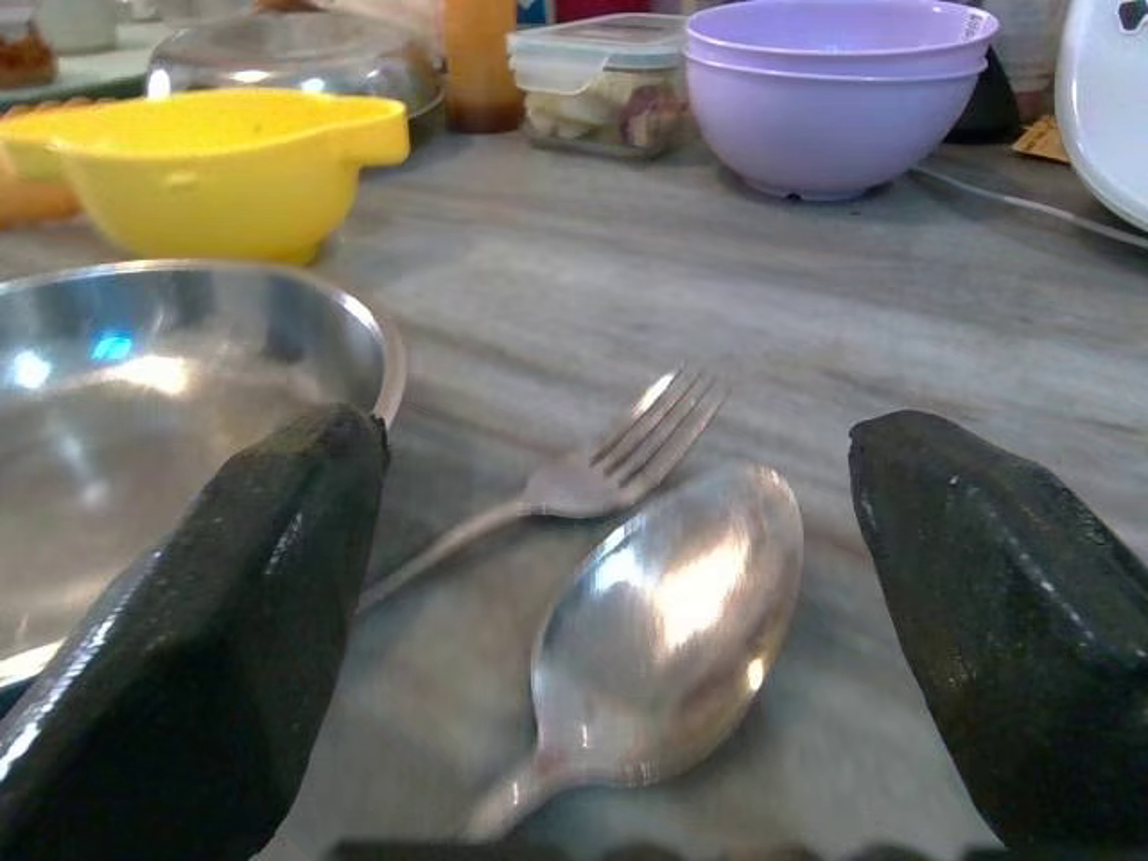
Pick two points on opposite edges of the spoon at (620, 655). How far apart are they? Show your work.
Real span: about 4.1 cm
Edges: (549, 617), (739, 719)
Apparent span = sqrt((739 - 549)^2 + (719 - 617)^2) = 216 px
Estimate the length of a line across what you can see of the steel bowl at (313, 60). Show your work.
Real span: about 15.3 cm
Edges: (159, 46), (438, 73)
Apparent span = sqrt((438 - 159)^2 + (73 - 46)^2) = 280 px
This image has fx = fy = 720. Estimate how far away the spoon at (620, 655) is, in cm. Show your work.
Depth = focal length * real span / apparent span = 720 * 4.1 / 216 = 13.7 cm
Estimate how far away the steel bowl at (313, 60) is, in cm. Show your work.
Depth = focal length * real span / apparent span = 720 * 15.3 / 280 = 39.3 cm
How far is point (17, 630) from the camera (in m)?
0.143
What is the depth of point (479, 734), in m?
0.125
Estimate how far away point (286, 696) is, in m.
0.066
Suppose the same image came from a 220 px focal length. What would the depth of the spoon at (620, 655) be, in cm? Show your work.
Depth = focal length * real span / apparent span = 220 * 4.1 / 216 = 4.2 cm
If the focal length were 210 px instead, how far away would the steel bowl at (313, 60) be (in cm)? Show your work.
Depth = focal length * real span / apparent span = 210 * 15.3 / 280 = 11.5 cm
